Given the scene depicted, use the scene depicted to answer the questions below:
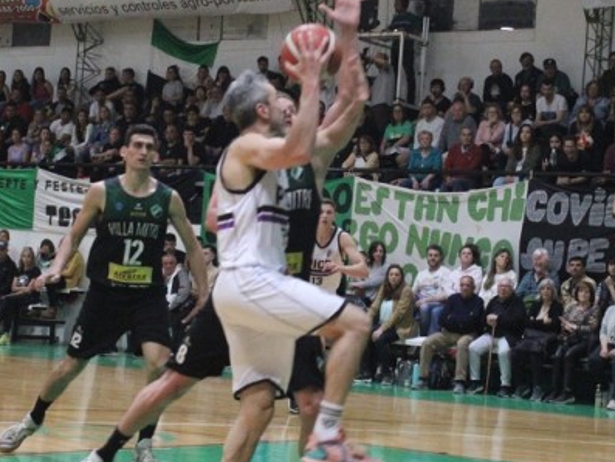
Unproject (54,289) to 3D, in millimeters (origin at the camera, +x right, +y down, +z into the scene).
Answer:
(-4151, 952, 23414)

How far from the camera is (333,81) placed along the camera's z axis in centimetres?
2509

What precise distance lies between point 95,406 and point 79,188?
11243 mm

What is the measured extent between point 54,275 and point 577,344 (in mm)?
10618

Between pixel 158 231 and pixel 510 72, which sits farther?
pixel 510 72

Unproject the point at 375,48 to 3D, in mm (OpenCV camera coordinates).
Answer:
(1256, -3355, 25987)

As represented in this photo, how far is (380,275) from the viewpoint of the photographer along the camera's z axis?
2033cm

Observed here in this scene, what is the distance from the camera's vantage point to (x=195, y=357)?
7486 millimetres

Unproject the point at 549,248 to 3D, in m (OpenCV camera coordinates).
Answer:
(3.35, 0.25, 19.62)

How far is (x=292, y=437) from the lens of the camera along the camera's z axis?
11.9m

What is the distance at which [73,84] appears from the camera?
1199 inches

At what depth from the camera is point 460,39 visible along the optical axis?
26.5 m

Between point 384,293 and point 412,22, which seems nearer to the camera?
point 384,293

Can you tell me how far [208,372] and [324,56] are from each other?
6.68 feet

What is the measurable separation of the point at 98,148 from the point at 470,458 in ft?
54.1

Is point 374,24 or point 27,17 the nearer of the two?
point 374,24

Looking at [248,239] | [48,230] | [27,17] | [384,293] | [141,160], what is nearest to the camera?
[248,239]

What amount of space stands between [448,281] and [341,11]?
1362 centimetres

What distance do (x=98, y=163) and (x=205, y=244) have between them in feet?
10.8

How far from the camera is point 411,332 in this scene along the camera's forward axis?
19.9 meters

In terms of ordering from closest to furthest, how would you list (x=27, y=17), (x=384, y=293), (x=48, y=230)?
(x=384, y=293) → (x=48, y=230) → (x=27, y=17)

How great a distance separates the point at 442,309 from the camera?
64.1ft

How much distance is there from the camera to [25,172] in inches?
987
